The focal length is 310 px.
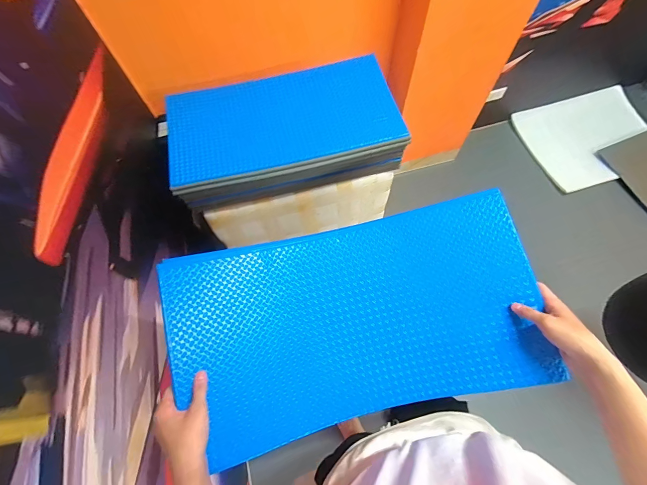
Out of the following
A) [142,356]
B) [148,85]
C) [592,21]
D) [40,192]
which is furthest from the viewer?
[592,21]

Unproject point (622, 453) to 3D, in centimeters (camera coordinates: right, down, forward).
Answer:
(36.3, 25.6, 37.3)

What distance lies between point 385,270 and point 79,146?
0.74 m

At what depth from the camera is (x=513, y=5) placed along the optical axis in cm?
112.9

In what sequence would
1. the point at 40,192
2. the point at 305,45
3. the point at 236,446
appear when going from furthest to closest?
the point at 305,45 > the point at 40,192 > the point at 236,446

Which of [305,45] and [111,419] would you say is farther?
[305,45]

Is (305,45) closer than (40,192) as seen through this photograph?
No

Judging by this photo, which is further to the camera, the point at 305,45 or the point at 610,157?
the point at 610,157

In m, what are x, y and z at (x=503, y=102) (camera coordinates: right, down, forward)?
(1.043, -0.813, 1.787)

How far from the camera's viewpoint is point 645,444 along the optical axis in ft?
1.18

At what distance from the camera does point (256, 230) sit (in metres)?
1.00

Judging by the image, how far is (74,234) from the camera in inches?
24.41

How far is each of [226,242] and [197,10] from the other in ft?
2.76

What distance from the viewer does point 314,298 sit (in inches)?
22.21

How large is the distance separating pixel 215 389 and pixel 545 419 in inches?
25.37

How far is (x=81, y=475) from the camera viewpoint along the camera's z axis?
0.49 m

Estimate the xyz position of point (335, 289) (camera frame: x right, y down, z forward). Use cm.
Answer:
(2.2, 8.8, 57.3)

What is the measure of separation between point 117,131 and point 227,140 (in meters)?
0.35

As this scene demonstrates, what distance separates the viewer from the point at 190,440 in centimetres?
39.4

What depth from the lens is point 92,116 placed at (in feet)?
2.62

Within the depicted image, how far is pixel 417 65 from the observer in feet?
4.90

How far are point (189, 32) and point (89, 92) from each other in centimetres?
49.7

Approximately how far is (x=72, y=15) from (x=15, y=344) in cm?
88.4
